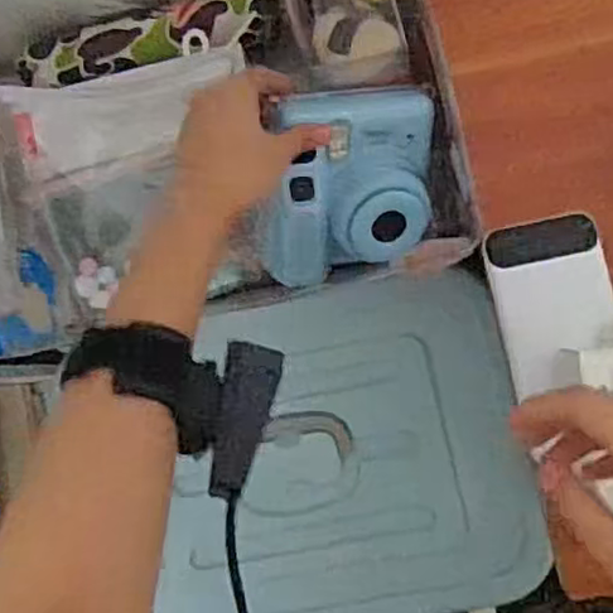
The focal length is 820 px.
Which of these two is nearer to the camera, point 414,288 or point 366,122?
point 366,122

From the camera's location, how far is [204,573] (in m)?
0.587

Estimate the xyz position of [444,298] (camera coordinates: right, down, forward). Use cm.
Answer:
(9.7, -0.7, 57.2)

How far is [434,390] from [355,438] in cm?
6.8

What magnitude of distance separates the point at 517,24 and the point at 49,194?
317 mm

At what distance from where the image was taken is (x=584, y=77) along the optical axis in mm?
499

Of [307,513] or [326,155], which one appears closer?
[326,155]

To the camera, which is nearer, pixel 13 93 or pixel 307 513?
pixel 13 93

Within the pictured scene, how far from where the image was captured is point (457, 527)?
58.3 centimetres

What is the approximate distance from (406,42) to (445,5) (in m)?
0.033

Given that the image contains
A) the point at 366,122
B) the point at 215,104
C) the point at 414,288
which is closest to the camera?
the point at 215,104

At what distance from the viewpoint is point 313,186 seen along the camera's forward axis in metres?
0.502

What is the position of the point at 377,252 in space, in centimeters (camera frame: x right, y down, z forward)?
(4.5, -3.4, 51.3)

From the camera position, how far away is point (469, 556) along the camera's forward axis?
58.0cm

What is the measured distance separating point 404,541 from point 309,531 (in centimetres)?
6.7

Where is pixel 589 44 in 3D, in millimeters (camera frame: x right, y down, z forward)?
(177, -163, 494)

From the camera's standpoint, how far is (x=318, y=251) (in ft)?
1.699

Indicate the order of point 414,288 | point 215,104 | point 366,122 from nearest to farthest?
point 215,104 → point 366,122 → point 414,288

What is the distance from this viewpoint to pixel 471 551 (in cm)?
57.9

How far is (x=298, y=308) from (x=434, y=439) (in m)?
0.133

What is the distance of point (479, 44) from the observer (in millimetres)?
505

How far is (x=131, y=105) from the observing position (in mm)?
516

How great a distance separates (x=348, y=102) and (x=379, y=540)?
30.8cm
